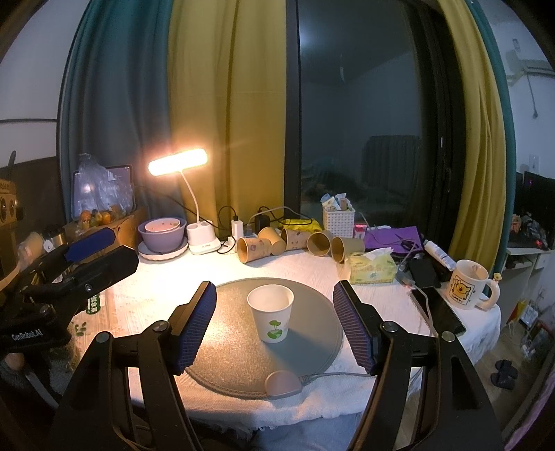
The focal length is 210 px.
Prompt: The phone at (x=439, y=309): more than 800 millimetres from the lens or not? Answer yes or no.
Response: no

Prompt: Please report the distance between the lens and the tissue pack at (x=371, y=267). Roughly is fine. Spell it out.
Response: four hundred fifty-six millimetres

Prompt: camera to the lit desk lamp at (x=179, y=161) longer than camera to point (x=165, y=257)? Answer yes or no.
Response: no

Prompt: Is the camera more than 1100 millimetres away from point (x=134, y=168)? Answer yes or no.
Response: no

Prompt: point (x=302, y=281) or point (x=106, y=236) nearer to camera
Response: point (x=106, y=236)

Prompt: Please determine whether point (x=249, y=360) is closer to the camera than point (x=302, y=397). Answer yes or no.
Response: no

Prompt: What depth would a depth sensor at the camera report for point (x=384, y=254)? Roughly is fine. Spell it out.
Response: four hundred sixty-six millimetres

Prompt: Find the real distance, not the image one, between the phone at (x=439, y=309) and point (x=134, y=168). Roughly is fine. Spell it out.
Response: nine hundred seventy-four millimetres

